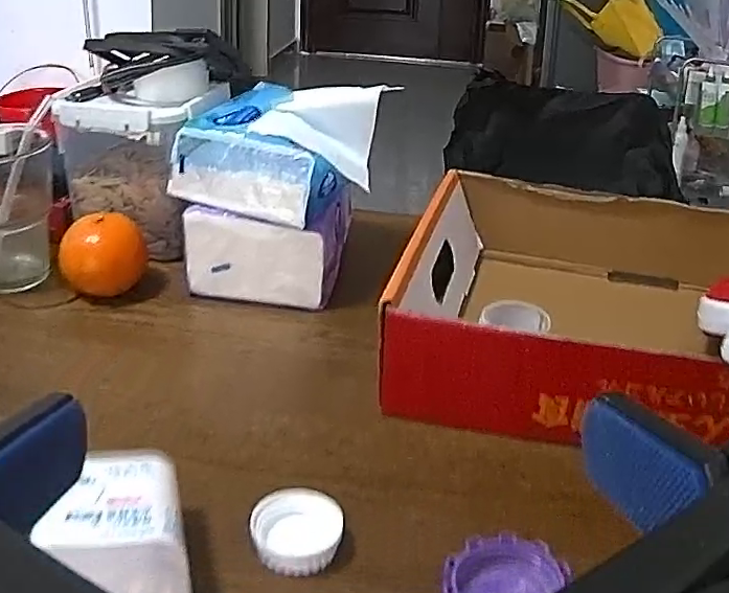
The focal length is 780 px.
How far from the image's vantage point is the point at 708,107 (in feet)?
6.119

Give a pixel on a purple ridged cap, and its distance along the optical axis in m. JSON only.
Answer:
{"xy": [502, 571], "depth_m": 0.321}

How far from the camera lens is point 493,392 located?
41.5cm

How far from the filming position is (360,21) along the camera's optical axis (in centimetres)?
467.2

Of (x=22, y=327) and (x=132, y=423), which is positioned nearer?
(x=132, y=423)

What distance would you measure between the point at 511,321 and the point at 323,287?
13.1 centimetres

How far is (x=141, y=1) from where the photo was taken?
2.605m

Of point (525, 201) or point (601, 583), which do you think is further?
point (525, 201)

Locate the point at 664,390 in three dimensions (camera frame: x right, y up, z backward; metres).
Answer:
(0.156, -0.052, -0.386)

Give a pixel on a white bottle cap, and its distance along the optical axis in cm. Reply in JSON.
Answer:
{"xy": [295, 531], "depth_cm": 34.0}

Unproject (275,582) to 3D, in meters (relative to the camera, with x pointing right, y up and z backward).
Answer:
(-0.038, -0.128, -0.331)

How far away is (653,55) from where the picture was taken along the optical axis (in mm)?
2257

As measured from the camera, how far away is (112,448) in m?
0.404

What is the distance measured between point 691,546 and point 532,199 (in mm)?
536

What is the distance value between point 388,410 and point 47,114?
374mm

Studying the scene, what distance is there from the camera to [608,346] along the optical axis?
38.3cm

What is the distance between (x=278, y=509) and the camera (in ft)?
1.153

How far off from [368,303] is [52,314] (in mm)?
224

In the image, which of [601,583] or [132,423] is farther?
[132,423]
